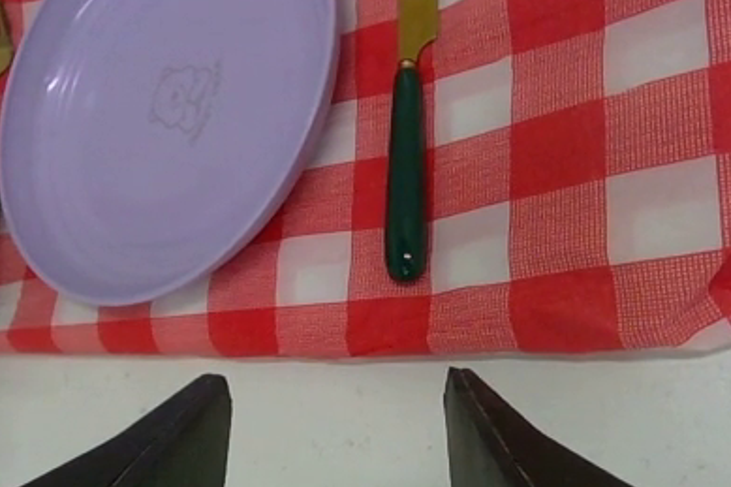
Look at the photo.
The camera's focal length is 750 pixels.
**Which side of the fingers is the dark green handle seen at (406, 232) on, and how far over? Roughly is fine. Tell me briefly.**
Roughly 0.02 metres right for the dark green handle seen at (406, 232).

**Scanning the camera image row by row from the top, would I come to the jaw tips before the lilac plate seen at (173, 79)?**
No.

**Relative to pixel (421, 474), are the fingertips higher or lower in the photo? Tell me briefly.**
The fingertips are higher in the photo.

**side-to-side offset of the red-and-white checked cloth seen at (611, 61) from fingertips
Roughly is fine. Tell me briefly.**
Roughly 0.09 metres right for the red-and-white checked cloth seen at (611, 61).

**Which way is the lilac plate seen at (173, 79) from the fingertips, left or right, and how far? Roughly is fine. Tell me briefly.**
0.08 metres left, roughly.

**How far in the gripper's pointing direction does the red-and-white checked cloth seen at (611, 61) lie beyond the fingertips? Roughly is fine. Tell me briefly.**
0.13 metres or so.

